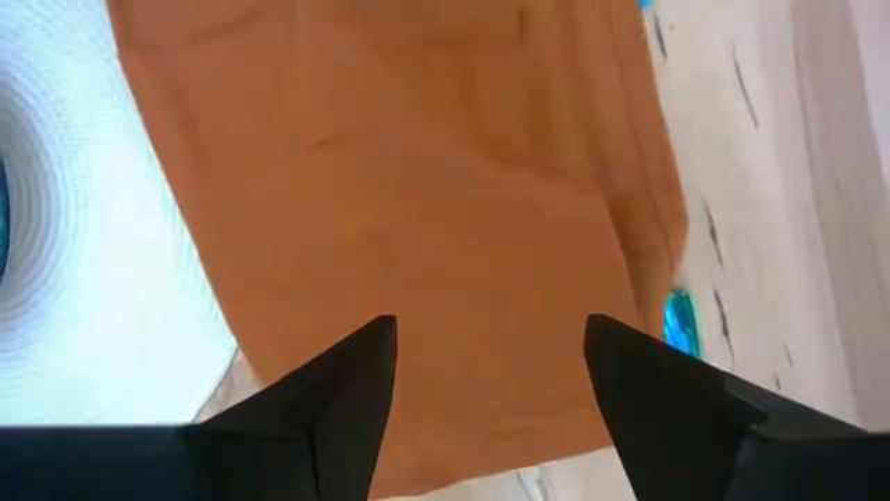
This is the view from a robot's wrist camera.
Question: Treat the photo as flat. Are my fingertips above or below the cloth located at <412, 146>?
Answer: below

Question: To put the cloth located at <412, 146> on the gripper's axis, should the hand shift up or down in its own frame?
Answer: up

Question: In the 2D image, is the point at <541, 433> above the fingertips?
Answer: no

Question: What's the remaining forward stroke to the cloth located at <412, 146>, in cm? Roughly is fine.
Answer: ~12 cm

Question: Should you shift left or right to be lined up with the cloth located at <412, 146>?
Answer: left

